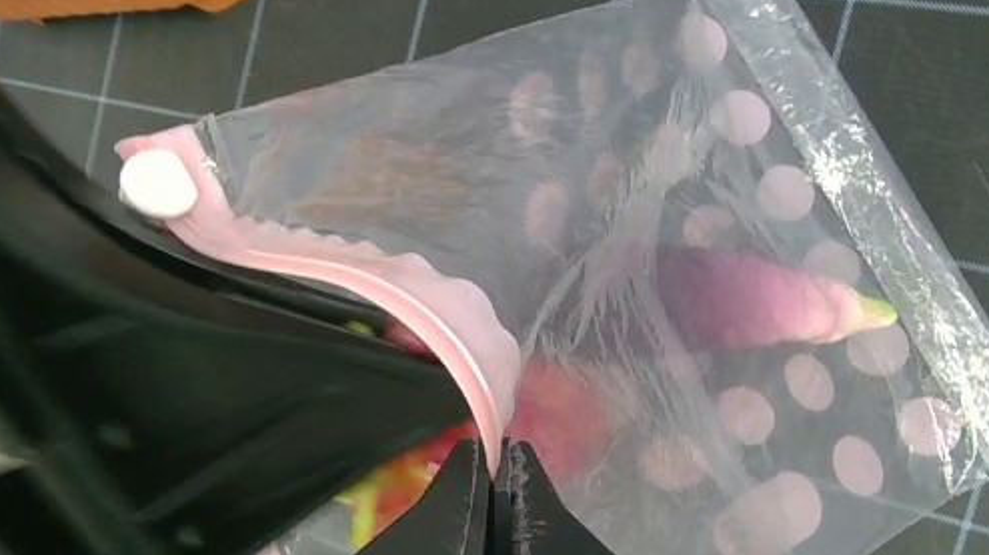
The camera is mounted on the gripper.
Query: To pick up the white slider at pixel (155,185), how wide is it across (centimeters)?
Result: 1.4 cm.
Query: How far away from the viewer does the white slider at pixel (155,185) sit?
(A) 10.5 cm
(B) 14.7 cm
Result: (B)
